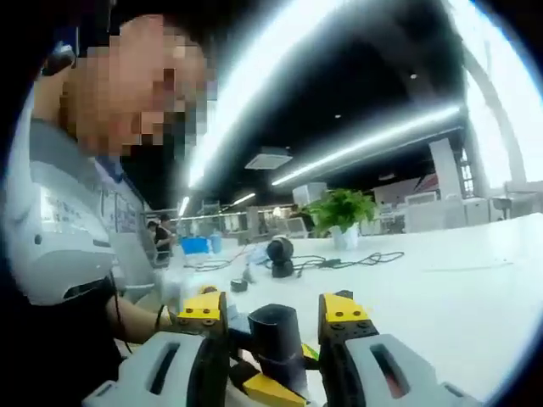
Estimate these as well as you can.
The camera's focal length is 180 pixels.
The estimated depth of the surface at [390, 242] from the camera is 0.8m.
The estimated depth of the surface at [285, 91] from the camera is 2.2m.
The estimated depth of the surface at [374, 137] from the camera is 3.2m.
